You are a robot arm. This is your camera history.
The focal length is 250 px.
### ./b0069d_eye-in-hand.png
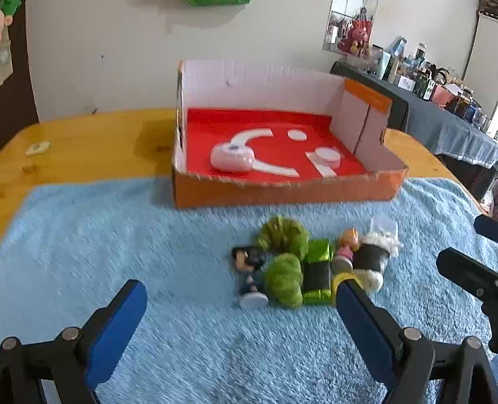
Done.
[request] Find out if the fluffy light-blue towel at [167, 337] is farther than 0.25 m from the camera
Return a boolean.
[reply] false
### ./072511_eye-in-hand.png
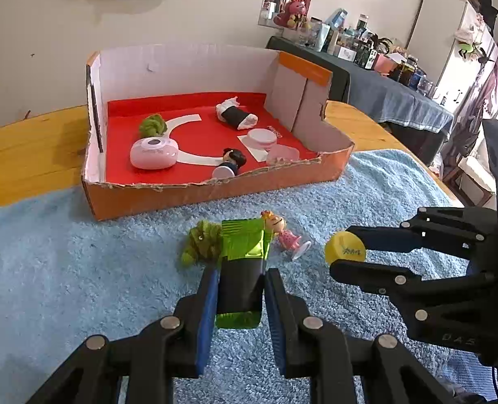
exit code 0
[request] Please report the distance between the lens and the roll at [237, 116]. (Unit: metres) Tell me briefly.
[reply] Close to 0.344 m.
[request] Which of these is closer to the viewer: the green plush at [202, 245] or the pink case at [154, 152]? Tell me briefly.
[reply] The green plush is nearer.
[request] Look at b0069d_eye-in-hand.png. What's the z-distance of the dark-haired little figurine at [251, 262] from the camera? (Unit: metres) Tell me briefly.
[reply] It's roughly 0.192 m from the lens.
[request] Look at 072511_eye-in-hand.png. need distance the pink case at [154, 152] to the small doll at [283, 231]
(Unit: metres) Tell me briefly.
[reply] The distance is about 0.148 m.
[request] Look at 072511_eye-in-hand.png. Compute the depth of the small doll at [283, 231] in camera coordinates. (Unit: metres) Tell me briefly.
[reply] It's about 0.214 m away.
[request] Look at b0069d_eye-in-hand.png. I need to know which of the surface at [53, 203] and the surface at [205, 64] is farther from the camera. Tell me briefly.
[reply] The surface at [205, 64] lies farther out.
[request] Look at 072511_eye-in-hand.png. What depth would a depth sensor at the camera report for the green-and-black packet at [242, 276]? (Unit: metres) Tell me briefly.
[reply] Depth: 0.119 m.
